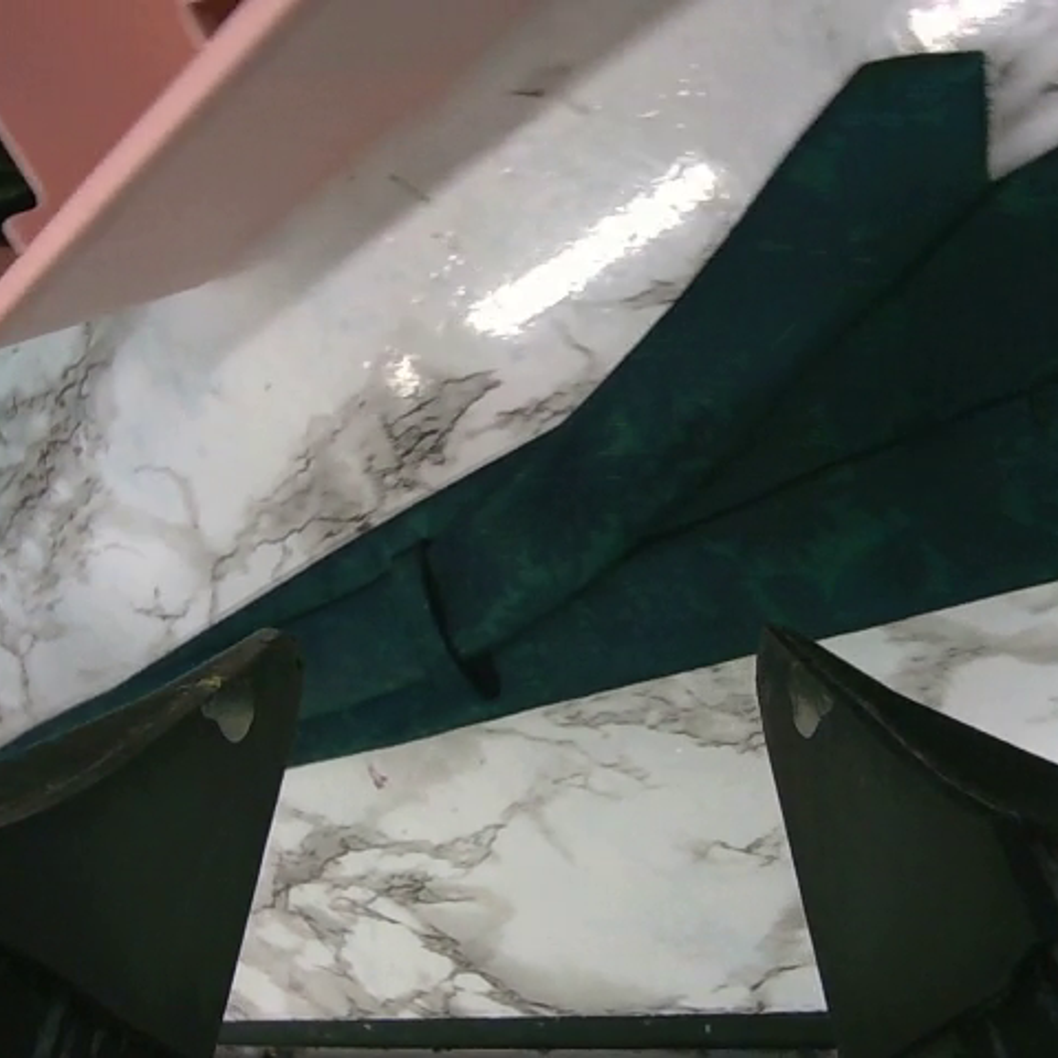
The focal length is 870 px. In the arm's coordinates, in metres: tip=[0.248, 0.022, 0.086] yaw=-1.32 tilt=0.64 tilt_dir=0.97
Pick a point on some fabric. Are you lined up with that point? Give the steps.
Fabric: at (937, 386)
Where the gripper would land if it went straight down: (653, 518)
Gap right in the image ≈ 0.057 m
Gap up in the image ≈ 0.036 m
Image right, in the arm's axes = (cos(yaw), sin(yaw)) = (cos(-1.32), sin(-1.32)) = (0.248, -0.969)
Image up, in the arm's axes = (-sin(yaw), cos(yaw)) = (0.969, 0.248)
Move = gap right × image right + gap up × image up = 0.057 × (0.248, -0.969) + 0.036 × (0.969, 0.248) = (0.049, -0.046) m
Goal = tip + move = (0.248, 0.022) + (0.049, -0.046) = (0.297, -0.024) m
Length of the move = √(0.049² + (-0.046)²) = 0.067 m
Lined up (within 0.02 m)? 0.067 ≥ 0.02, so no
